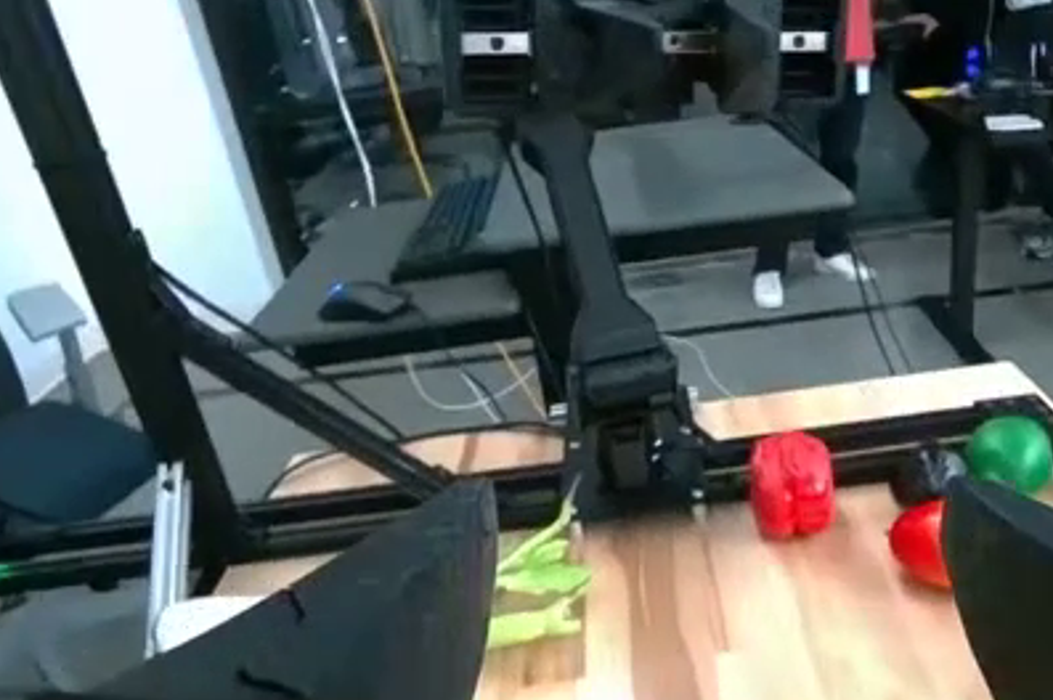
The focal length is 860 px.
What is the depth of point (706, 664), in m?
0.578
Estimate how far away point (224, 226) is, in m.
3.331
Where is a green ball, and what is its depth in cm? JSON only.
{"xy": [1009, 454], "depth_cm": 66.8}
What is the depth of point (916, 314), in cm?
309.6
